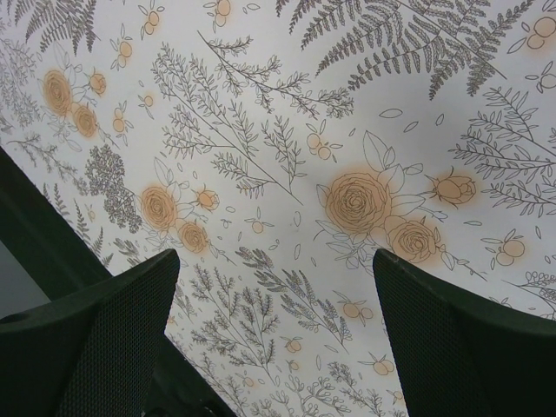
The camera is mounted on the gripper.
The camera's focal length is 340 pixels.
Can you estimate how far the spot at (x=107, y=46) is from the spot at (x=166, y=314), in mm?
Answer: 241
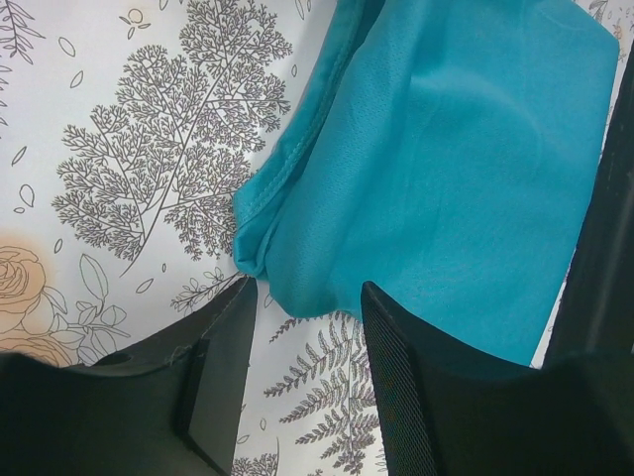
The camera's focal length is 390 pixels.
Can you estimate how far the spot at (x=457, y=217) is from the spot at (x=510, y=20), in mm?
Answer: 116
